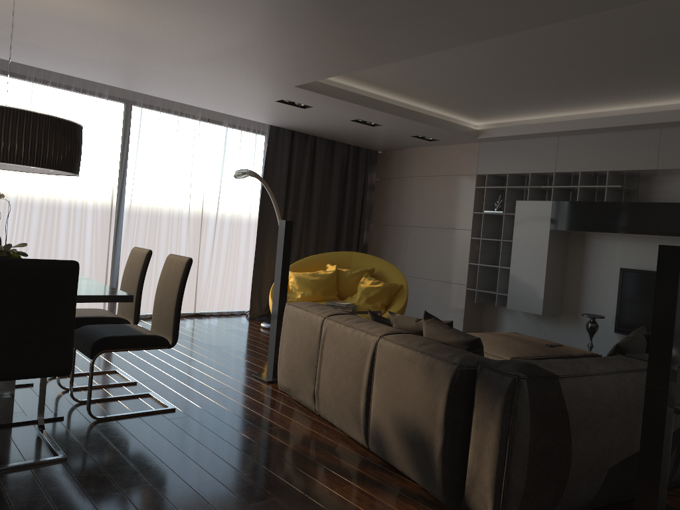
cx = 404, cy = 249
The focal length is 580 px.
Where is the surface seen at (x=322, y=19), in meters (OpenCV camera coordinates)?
(-0.50, -1.41, 3.59)

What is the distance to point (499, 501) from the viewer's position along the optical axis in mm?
2417

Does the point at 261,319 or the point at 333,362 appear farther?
the point at 261,319

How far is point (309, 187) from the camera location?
8.20 m

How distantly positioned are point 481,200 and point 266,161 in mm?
2822

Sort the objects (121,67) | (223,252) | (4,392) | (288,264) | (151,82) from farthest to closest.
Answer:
(223,252) → (151,82) → (121,67) → (288,264) → (4,392)

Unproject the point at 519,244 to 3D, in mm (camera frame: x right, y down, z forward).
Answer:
(1343, -52, 6798)

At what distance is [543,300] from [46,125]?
4995 millimetres

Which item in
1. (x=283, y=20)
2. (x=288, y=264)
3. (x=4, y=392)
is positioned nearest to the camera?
(x=4, y=392)

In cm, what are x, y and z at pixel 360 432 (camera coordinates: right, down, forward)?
(-24, 102, 326)

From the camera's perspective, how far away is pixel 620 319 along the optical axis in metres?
6.12

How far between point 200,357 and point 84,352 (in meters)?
1.80

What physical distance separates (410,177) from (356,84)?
8.54 feet

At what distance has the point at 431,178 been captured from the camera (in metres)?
7.91

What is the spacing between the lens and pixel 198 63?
483cm

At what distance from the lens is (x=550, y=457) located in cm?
248

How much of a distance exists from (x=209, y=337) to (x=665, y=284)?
4916 millimetres

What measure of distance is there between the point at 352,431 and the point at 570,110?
13.8ft

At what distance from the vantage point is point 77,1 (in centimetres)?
365

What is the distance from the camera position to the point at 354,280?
6557 mm

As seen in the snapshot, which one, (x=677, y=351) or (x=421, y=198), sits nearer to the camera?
(x=677, y=351)

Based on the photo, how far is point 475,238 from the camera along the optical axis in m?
7.28

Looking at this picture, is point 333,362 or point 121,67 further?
point 121,67
